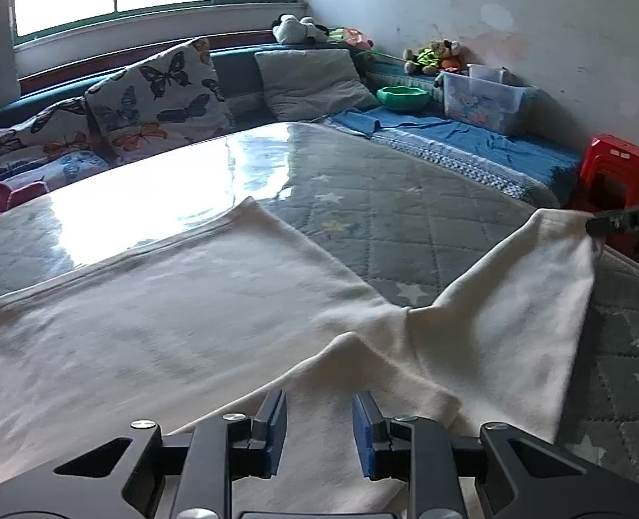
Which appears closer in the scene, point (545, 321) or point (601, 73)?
point (545, 321)

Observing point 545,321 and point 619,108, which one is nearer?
point 545,321

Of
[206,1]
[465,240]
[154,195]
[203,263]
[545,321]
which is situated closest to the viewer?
[545,321]

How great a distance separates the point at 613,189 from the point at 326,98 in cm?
142.7

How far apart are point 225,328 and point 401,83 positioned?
2243 mm

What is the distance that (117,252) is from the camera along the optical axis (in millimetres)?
333

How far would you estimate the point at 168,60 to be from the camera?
1.606m

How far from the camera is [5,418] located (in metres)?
0.178

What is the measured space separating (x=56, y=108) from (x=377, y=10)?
6.342 ft

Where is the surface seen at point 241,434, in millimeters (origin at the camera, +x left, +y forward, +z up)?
(20, 98, -44)

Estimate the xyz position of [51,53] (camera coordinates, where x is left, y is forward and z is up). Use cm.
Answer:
(150.9, 179.9, 122.4)

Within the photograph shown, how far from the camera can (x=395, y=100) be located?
77.28 inches

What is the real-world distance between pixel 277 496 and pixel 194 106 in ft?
6.052

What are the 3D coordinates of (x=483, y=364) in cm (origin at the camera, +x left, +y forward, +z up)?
(-9.5, 22.2, -5.9)

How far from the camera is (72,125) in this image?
1.427 metres

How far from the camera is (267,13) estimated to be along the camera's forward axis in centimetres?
257.1

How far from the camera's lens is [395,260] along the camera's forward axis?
0.318m

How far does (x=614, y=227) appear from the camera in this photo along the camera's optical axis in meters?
0.270

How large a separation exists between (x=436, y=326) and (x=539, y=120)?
2.026 meters

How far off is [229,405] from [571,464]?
0.162 meters

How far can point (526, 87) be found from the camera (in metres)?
1.667

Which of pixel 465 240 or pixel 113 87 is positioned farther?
pixel 113 87

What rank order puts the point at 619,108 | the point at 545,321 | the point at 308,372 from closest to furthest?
the point at 308,372
the point at 545,321
the point at 619,108
